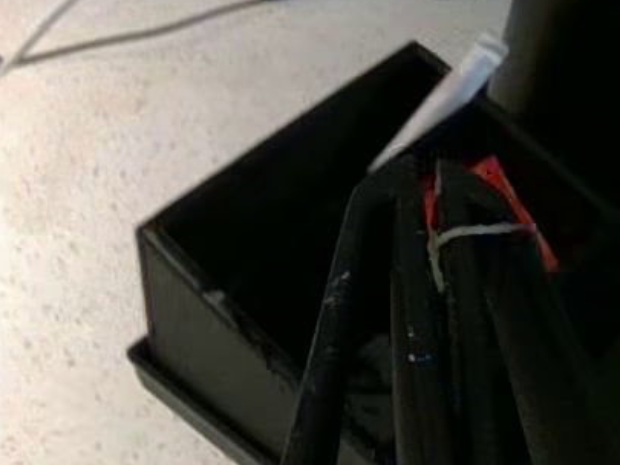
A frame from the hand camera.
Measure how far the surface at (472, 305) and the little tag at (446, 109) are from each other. Roughly 32.7 cm in a straight line.
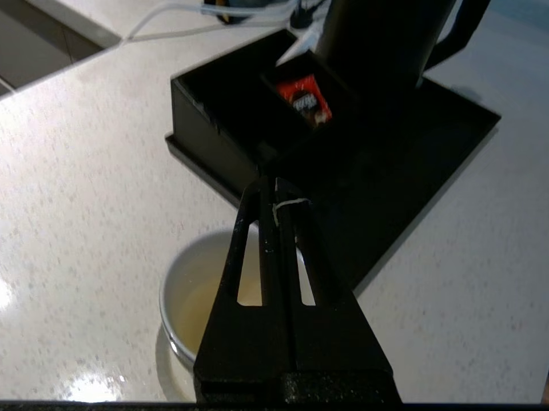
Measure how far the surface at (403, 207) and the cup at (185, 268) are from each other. Roughly 25.6 cm in a straight line.
